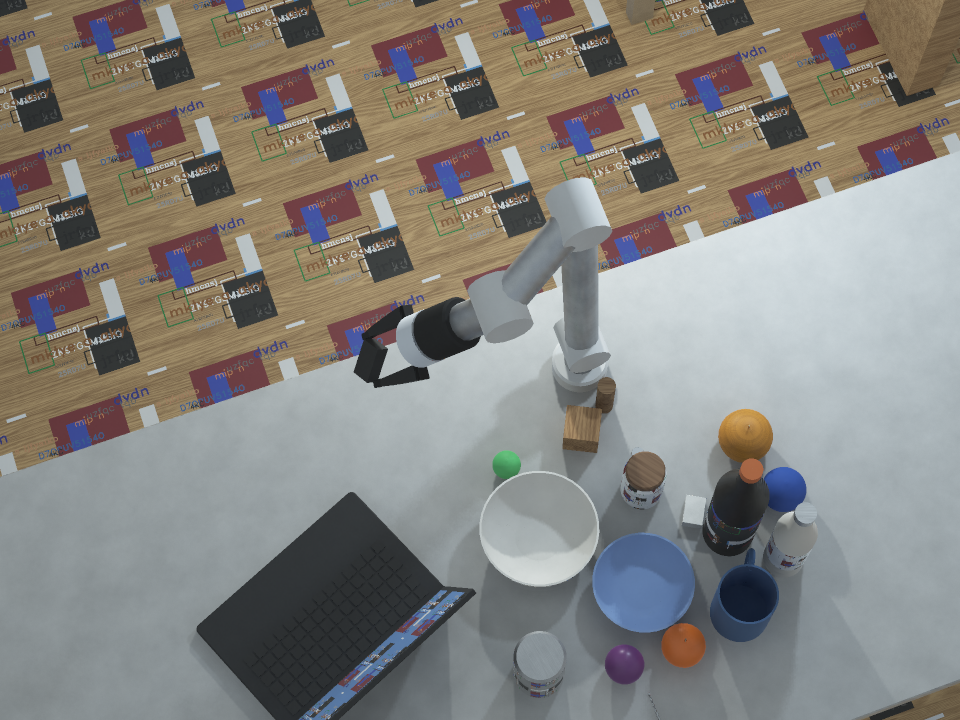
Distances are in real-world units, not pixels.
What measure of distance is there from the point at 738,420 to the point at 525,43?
4.525ft

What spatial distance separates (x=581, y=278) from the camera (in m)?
2.535

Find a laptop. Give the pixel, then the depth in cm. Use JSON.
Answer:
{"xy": [329, 616], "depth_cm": 277.8}

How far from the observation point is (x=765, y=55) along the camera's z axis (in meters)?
3.923

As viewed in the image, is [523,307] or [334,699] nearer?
[523,307]

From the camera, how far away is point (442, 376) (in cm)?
292.4

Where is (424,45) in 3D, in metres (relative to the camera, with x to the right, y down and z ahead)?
(-0.115, -0.650, 3.943)

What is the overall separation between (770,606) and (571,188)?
2.427 feet

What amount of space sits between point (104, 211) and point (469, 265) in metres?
0.740

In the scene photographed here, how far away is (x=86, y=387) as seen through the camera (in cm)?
368.2

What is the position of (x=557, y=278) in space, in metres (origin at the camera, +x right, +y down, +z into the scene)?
(0.152, -0.160, 3.750)

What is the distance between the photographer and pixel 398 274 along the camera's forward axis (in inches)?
147.96

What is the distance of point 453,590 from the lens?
2.707m

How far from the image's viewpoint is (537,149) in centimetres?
385.3

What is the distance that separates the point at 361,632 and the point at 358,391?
377 millimetres

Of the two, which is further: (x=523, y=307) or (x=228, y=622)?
(x=228, y=622)

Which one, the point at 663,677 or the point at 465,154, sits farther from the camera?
the point at 465,154

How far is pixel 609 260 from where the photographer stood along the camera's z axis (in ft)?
12.343
